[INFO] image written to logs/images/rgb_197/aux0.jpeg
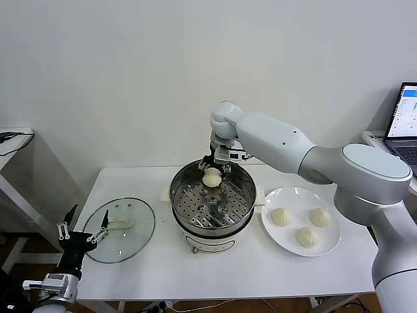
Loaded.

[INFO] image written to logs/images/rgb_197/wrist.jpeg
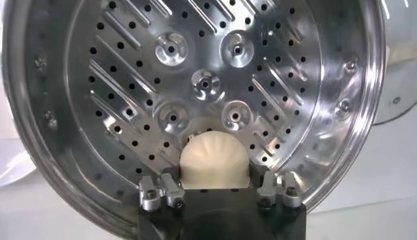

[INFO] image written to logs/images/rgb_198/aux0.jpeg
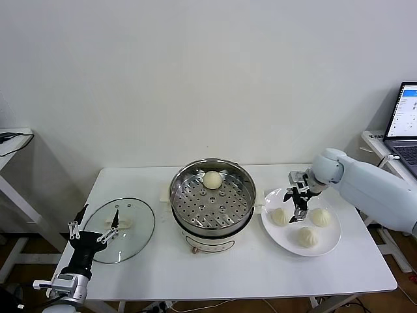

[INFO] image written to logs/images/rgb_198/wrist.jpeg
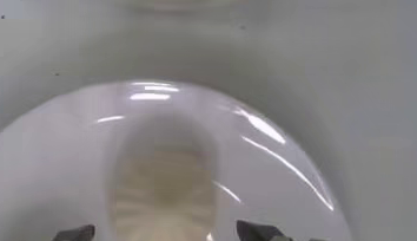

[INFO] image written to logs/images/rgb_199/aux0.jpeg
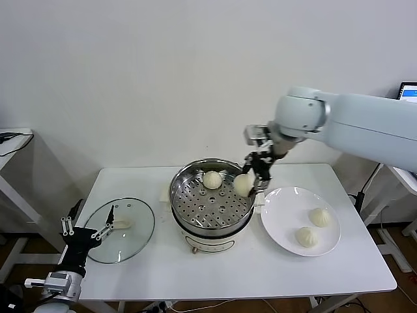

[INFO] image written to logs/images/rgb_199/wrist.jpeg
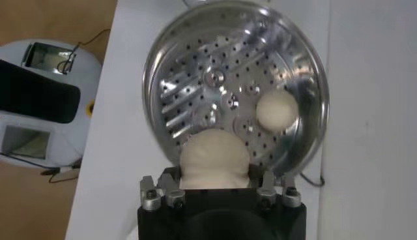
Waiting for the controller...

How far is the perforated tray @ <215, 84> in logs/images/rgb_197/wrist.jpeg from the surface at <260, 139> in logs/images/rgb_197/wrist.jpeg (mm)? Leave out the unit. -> 87
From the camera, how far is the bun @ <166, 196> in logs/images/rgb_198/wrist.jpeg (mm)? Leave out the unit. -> 295
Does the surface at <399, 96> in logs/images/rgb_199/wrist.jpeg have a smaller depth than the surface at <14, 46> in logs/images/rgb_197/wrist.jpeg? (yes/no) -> no
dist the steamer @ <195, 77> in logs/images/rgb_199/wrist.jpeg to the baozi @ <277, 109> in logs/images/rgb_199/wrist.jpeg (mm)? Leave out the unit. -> 155
